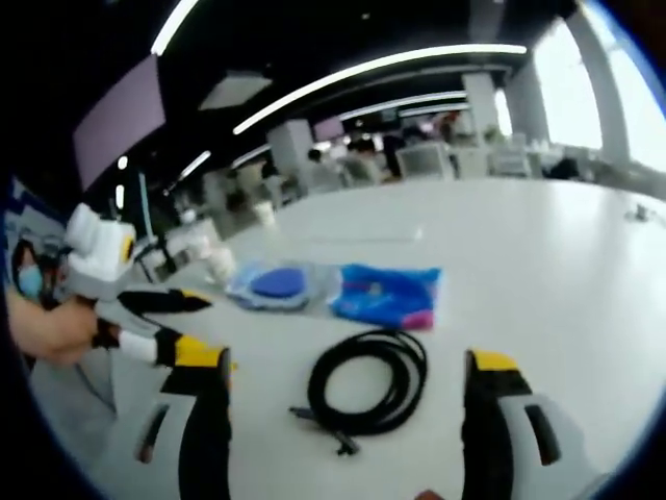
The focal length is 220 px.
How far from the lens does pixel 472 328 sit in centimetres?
19.2

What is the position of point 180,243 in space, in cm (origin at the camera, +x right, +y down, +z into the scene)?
(-151.5, -10.6, 166.0)

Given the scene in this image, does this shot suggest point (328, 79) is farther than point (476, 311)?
Yes

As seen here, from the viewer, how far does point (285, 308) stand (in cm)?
31.2

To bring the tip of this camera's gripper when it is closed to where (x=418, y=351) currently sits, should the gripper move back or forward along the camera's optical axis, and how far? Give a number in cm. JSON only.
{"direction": "forward", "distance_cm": 6.5}

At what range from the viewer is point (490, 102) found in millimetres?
3209

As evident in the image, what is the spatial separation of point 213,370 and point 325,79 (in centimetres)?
437.8

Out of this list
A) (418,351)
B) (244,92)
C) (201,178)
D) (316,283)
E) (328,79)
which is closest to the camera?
(418,351)

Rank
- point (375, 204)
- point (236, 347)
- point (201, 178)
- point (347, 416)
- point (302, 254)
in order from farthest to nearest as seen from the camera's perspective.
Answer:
point (201, 178), point (375, 204), point (302, 254), point (236, 347), point (347, 416)

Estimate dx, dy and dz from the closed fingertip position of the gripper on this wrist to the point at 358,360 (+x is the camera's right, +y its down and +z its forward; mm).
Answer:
(4, 50, 74)

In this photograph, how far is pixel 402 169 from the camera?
80.47 inches

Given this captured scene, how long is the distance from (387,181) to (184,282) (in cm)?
214.9

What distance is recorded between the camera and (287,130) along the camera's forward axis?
4.096 metres

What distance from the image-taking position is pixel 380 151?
7.480ft

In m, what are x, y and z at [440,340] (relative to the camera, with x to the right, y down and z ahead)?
(0.099, 0.086, 0.195)

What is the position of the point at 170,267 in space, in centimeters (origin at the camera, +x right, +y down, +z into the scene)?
(-76.7, 5.6, 76.2)

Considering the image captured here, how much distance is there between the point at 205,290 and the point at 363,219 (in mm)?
445

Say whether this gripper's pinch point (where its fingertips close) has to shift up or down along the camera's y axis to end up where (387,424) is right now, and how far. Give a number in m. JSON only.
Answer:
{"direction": "down", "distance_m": 0.072}

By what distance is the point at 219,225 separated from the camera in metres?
4.450

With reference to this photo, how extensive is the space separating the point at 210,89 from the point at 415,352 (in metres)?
3.600

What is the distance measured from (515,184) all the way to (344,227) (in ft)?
2.128

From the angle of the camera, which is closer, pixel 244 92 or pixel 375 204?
pixel 375 204

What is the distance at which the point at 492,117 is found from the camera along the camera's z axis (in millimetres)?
3348

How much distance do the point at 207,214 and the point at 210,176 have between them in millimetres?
883

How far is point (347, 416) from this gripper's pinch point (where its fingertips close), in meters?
0.071

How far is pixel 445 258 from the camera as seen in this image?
0.324m

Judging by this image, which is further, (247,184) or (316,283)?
(247,184)
